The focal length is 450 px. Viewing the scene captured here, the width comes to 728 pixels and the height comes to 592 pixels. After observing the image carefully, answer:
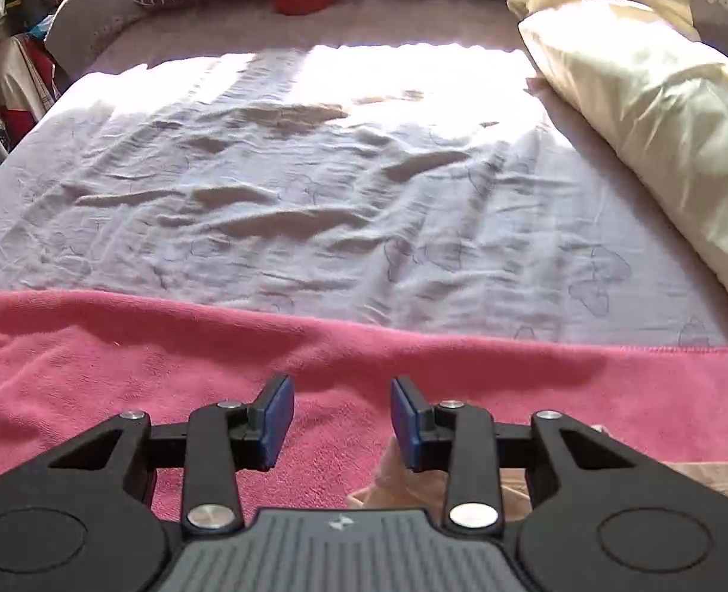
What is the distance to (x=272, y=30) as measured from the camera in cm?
49.3

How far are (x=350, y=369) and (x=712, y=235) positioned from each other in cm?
27.2

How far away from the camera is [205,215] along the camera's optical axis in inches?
11.71

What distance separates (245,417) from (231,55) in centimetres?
48.9

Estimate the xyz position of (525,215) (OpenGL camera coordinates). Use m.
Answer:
(0.116, 0.057, -0.300)

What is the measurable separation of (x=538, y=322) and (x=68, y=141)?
460 millimetres

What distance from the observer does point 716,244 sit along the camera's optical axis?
244mm

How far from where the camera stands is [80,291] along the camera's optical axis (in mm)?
249

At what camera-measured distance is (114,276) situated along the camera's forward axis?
27.1 cm

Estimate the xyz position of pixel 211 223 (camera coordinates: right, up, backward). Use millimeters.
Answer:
(-105, 50, -292)

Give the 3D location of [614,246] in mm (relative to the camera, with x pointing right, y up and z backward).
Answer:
(181, 34, -284)

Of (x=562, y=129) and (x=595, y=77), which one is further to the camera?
(x=562, y=129)

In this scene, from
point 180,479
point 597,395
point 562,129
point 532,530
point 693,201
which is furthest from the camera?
point 562,129

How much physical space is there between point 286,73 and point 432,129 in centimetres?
17.4

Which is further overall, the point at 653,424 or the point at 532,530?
the point at 653,424

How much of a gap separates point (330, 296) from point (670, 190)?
267 mm

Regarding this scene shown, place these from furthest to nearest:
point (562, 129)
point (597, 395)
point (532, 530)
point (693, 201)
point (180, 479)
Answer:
point (562, 129) → point (693, 201) → point (597, 395) → point (180, 479) → point (532, 530)

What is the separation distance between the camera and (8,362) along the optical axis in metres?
0.22

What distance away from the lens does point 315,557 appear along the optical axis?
52 mm

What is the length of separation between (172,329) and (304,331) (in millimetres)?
77

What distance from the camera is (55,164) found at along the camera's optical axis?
1.143ft

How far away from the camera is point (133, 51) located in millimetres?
491

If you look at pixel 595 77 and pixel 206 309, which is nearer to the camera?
pixel 206 309
